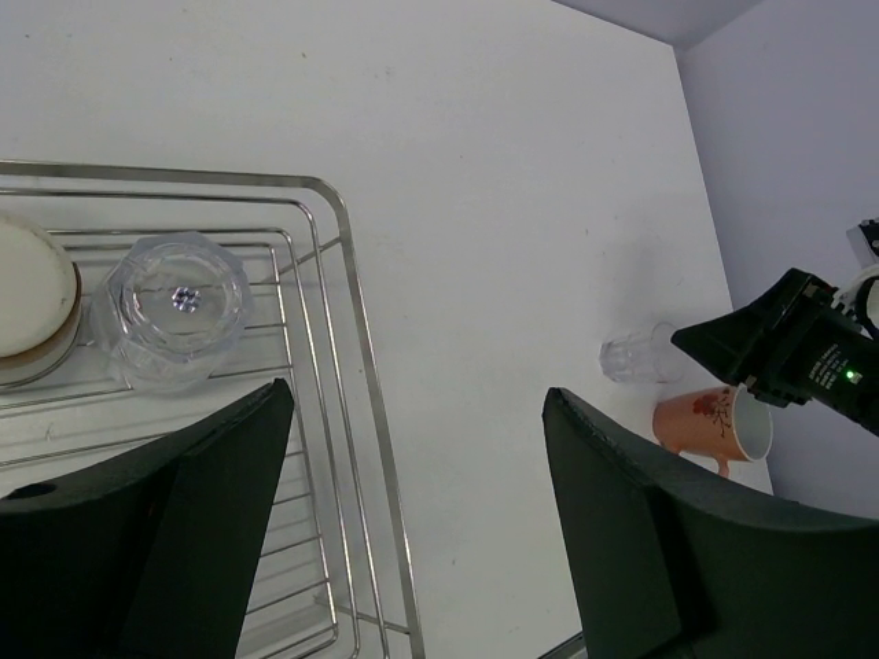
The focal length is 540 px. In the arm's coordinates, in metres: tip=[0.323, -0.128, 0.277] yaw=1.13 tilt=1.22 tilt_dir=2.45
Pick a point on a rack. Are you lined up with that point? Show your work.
Rack: at (334, 591)
Where the gripper would land if lowered straight down: (213, 439)
Offset right in the image ≈ 0.096 m
Offset up in the image ≈ -0.104 m
Image right, in the arm's axes = (cos(yaw), sin(yaw)) = (cos(1.13), sin(1.13)) = (0.427, 0.904)
Image up, in the arm's axes = (-sin(yaw), cos(yaw)) = (-0.904, 0.427)
Move = offset right × image right + offset up × image up = 0.096 × (0.427, 0.904) + (-0.104) × (-0.904, 0.427) = (0.135, 0.042) m
New position = tip + move = (0.323, -0.128) + (0.135, 0.042) = (0.458, -0.086) m
Length of the move = √(0.135² + 0.042²) = 0.141 m
Lined up (within 0.02 m)? 0.141 ≥ 0.02, so no
